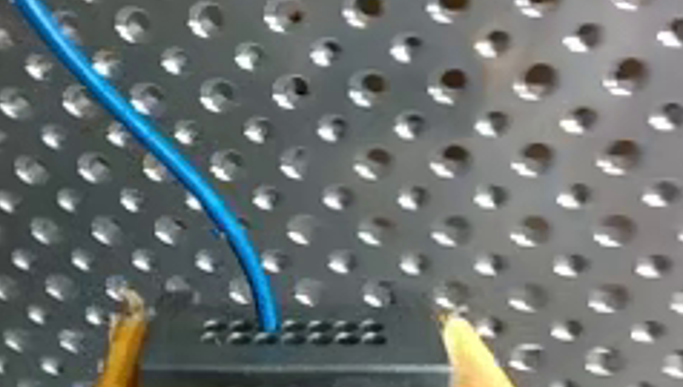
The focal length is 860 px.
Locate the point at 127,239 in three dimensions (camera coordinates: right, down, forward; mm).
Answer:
(-63, 14, 252)

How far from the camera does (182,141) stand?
236mm

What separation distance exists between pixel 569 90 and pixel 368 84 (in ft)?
0.16

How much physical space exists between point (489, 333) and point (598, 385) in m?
0.03

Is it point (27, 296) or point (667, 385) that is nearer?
point (667, 385)

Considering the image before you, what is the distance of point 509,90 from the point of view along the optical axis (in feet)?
0.71

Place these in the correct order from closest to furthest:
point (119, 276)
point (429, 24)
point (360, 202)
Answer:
point (429, 24) → point (360, 202) → point (119, 276)

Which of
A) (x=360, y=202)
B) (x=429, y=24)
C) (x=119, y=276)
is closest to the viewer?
(x=429, y=24)

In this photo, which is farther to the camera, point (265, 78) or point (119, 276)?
point (119, 276)

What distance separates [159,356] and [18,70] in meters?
0.15

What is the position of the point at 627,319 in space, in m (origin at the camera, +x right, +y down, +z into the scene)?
(0.076, 0.034, 0.237)

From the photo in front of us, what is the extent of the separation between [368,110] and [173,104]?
5.3 cm

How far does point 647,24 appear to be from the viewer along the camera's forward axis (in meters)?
0.20

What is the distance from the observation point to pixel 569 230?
22.9 cm

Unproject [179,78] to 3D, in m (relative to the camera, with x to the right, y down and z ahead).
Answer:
(-0.043, -0.030, 0.228)

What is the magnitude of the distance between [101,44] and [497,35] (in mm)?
102

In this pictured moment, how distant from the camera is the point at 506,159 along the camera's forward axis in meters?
0.22

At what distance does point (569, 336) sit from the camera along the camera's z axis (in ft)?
0.80

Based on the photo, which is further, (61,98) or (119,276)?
(119,276)

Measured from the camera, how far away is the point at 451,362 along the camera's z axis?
123mm

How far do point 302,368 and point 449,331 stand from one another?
2.8 cm

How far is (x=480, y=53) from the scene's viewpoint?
21.3 centimetres

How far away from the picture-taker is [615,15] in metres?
0.20
